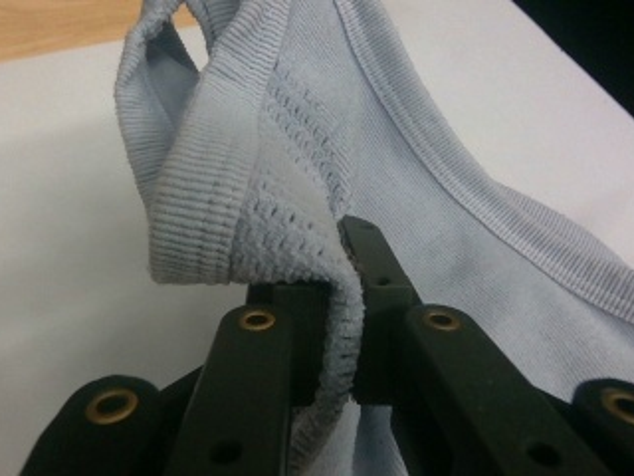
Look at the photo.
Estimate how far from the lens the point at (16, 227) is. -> Its depth is about 19.7cm.
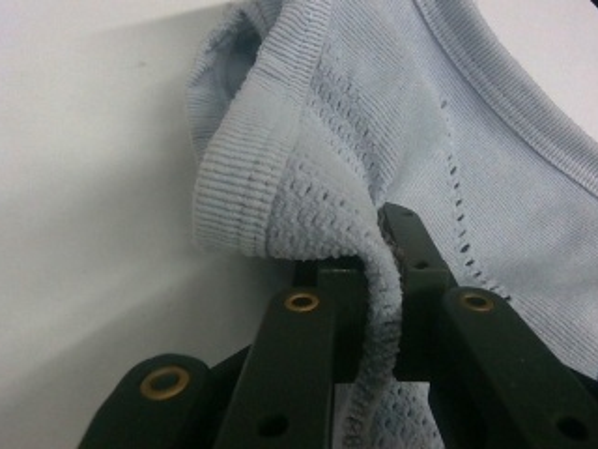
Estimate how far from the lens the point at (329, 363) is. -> Its depth is about 5.9cm.
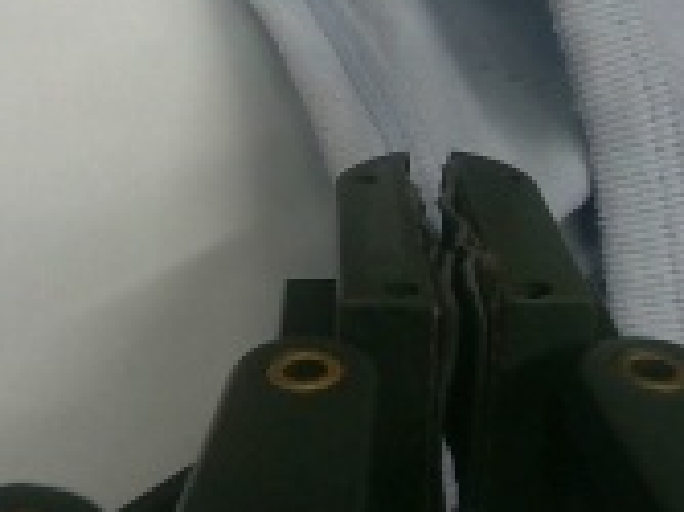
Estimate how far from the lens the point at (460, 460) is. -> Its depth is about 8.7cm.
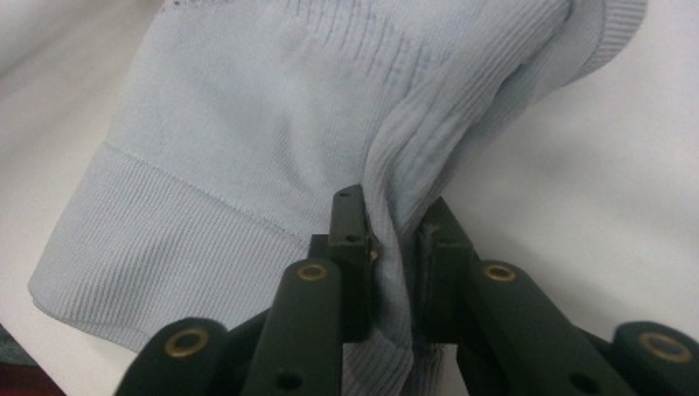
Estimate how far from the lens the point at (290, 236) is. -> Its depth is about 11.4cm.
